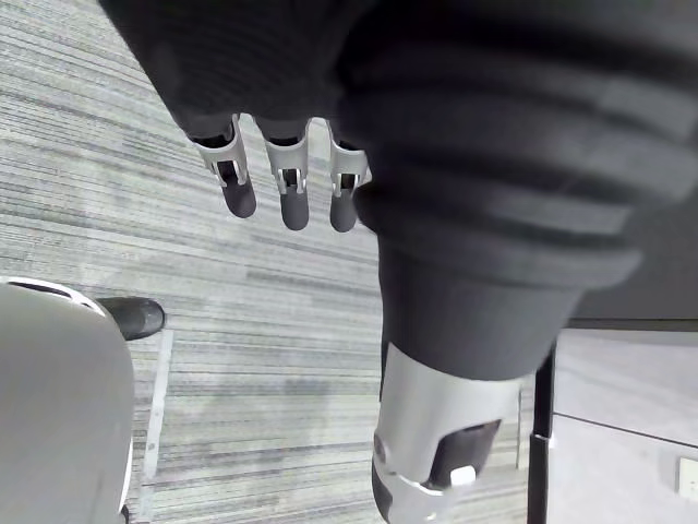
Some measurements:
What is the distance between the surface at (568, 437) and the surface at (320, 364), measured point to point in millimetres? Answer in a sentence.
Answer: The distance is about 782 millimetres.
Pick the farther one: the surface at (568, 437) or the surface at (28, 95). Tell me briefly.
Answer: The surface at (568, 437), I'd say.
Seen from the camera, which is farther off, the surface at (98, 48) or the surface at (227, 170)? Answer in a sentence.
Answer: That would be the surface at (98, 48).
